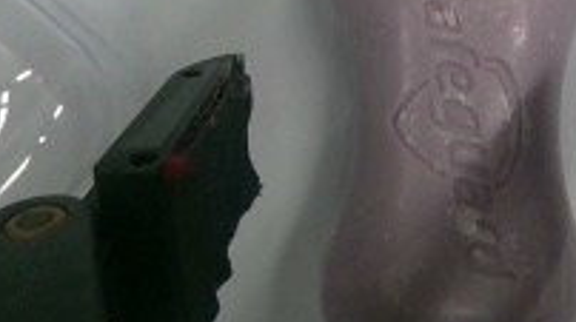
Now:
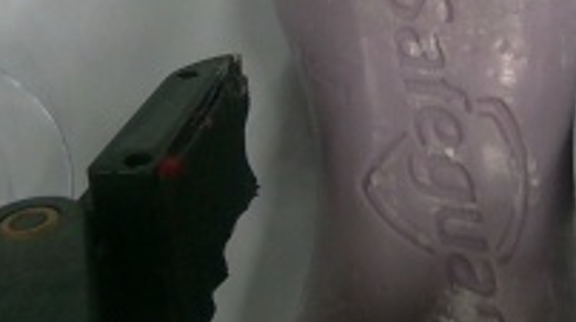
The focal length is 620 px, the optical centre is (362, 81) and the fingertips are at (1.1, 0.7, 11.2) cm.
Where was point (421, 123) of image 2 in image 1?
[440, 74]
